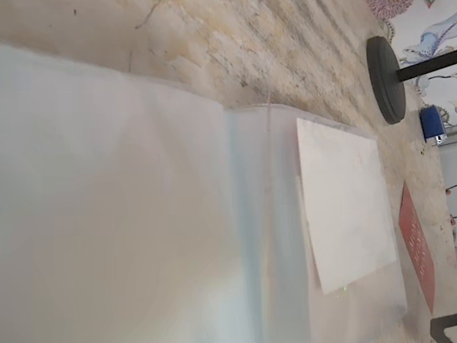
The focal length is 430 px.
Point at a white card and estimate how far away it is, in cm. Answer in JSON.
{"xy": [347, 205], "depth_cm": 28.7}
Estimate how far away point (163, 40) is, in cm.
20.9
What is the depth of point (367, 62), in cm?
54.4
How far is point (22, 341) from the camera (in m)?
0.126
